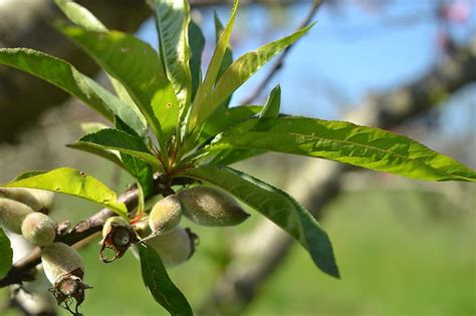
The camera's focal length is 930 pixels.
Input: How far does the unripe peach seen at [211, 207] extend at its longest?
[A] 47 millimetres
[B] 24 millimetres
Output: [B] 24 millimetres
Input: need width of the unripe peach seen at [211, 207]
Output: 13 millimetres
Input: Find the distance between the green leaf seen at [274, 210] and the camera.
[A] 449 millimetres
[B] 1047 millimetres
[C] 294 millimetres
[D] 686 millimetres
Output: [C] 294 millimetres
